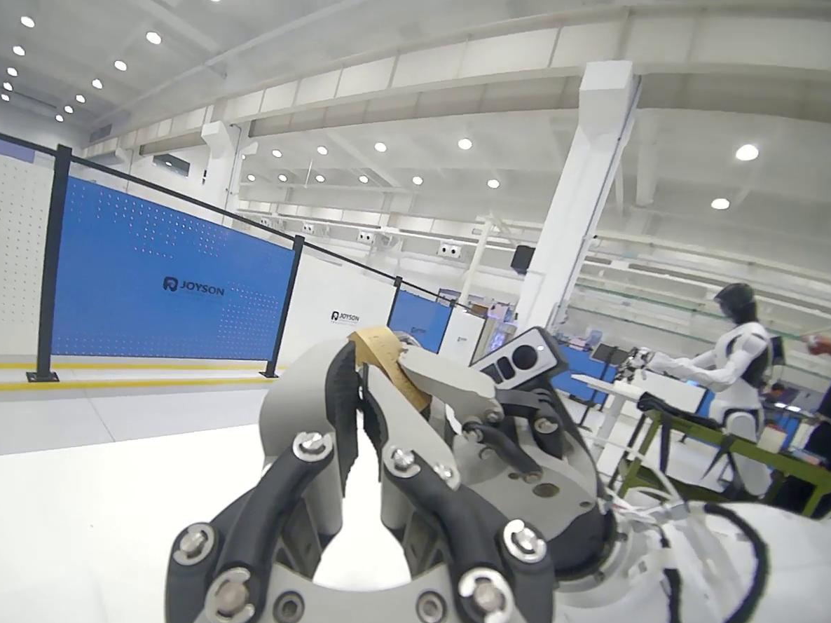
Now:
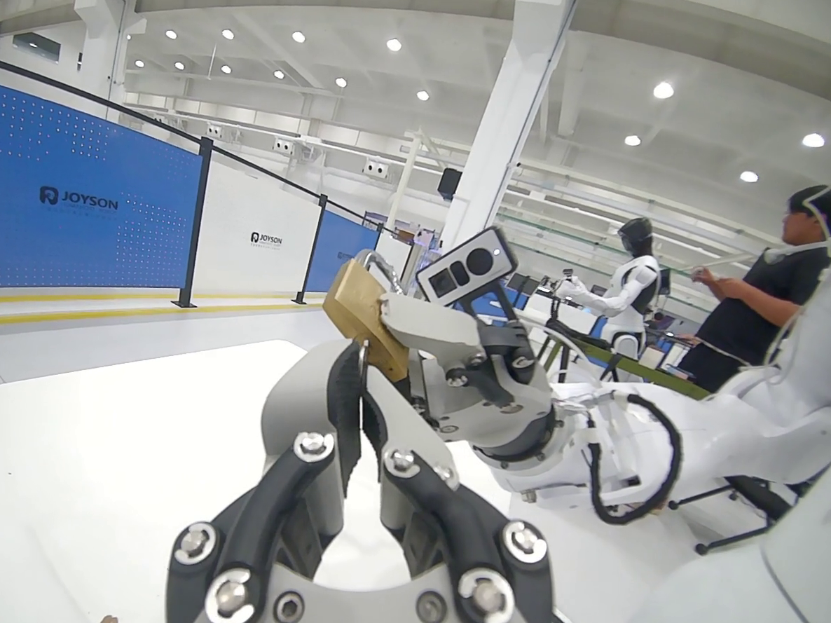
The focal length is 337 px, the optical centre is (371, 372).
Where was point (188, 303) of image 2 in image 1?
[273, 374]
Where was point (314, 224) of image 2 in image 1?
[389, 303]
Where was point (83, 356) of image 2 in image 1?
[180, 418]
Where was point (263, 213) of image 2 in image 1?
[343, 295]
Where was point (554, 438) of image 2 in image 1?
[616, 554]
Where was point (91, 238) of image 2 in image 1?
[200, 318]
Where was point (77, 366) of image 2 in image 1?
[174, 427]
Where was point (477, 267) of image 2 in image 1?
[522, 362]
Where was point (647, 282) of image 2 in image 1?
[757, 351]
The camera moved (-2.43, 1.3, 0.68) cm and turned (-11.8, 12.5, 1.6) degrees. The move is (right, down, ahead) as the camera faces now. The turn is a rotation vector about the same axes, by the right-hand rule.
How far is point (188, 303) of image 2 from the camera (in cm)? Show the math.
Same point in image 1: (273, 374)
Lens distortion: small
Corrected for the turn = (273, 374) rotated by (11.8, -12.5, -1.6) degrees = (182, 304)
Parallax in x = 182 - 188 = -6 px, too small to triangulate
Depth by eye ≈ 251.5 cm
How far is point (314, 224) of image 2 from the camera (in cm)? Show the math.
Same point in image 1: (389, 303)
Lens distortion: small
Corrected for the turn = (389, 303) rotated by (11.8, -12.5, -1.6) degrees = (310, 225)
Parallax in x = 310 - 314 = -4 px, too small to triangulate
Depth by eye ≈ 343.1 cm
